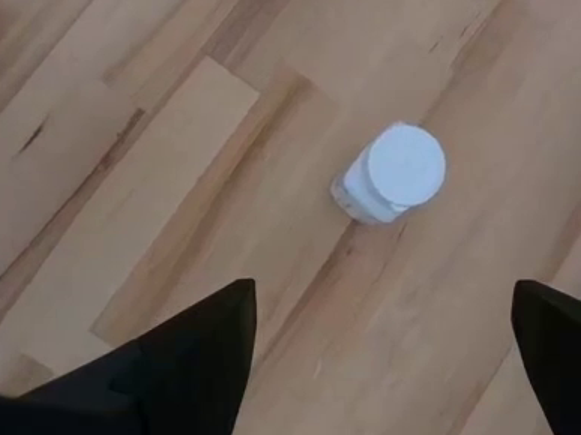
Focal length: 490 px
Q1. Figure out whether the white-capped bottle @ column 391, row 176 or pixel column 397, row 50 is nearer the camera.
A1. the white-capped bottle @ column 391, row 176

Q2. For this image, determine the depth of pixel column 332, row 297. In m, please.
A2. 0.308 m

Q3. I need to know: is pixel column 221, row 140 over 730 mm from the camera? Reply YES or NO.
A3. NO

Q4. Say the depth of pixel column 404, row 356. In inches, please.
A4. 12.2 in

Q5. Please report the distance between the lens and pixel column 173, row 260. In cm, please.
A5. 30.4 cm

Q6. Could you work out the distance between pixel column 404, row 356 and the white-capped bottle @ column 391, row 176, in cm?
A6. 13.9 cm

